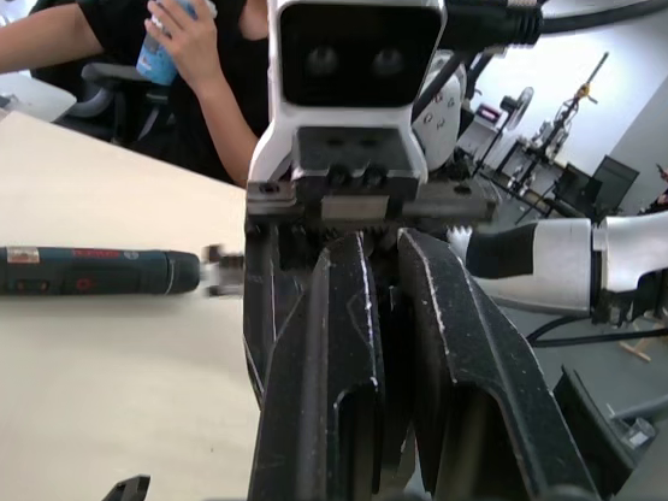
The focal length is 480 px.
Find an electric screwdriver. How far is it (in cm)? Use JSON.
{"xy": [16, 271], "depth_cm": 32.9}
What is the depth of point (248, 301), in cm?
12.8
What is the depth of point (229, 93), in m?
0.791
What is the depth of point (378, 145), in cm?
13.9
